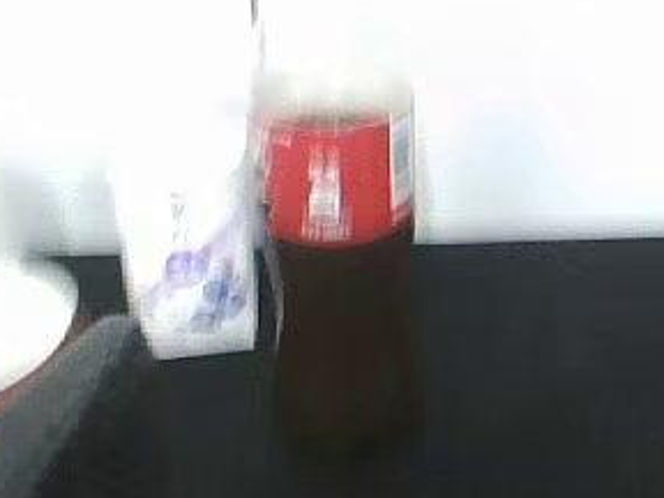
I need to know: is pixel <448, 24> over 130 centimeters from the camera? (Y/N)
N
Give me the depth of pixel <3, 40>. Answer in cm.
It's roughly 55.1 centimeters from the lens.
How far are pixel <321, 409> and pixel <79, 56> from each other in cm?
About 24.2 centimeters, straight-line.
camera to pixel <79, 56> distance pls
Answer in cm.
Roughly 55.2 centimeters.
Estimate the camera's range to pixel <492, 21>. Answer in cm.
53.2 centimeters or so.
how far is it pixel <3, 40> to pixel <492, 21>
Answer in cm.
Straight line: 23.2 centimeters.
